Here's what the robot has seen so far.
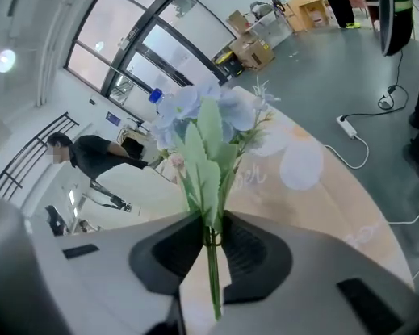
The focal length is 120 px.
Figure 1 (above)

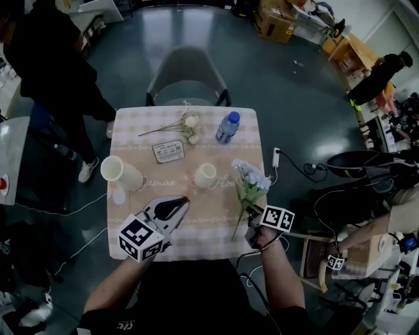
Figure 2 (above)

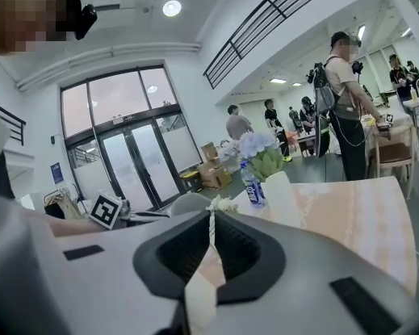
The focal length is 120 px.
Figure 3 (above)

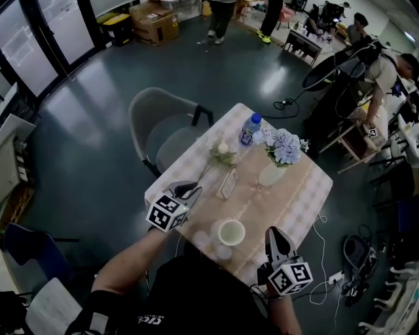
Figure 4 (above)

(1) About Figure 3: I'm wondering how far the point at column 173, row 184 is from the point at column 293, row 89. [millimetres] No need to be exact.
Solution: 6977 mm
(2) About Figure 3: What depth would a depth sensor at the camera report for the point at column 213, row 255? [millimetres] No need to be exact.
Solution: 364 mm
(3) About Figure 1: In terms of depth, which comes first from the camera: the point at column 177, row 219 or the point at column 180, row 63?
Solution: the point at column 177, row 219
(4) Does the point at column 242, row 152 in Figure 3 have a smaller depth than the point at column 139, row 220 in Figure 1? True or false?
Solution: true
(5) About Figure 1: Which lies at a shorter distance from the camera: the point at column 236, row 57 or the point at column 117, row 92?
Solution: the point at column 236, row 57
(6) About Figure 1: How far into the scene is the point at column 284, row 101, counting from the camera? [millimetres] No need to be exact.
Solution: 1176 mm
